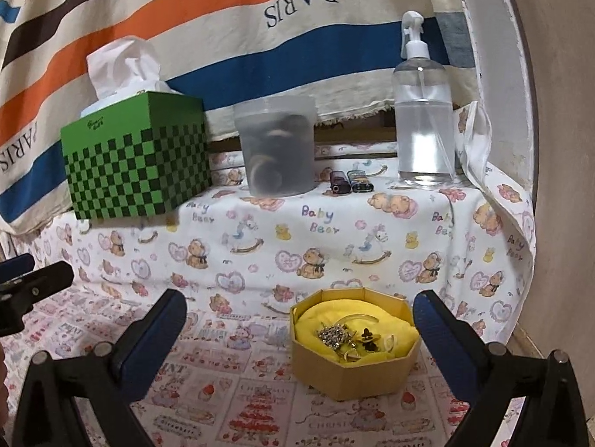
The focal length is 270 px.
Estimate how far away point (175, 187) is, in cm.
27.6
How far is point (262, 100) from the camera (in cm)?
24.3
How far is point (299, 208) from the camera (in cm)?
25.6
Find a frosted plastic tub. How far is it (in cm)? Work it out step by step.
Position in the image: (277, 146)
Edge pixels: (241, 151), (314, 142)
Size in pixels = √((314 − 241)² + (151 − 142)²) = 74 px
Actual size ≈ 7.8 cm
Depth = focal length × actual size ÷ size in pixels = 270 × 7.8 ÷ 74 = 28.5 cm
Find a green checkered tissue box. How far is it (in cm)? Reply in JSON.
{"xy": [137, 164], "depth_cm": 24.0}
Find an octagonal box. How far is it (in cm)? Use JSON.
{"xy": [353, 373], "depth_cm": 16.2}
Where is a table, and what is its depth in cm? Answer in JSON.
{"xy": [259, 421], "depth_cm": 15.9}
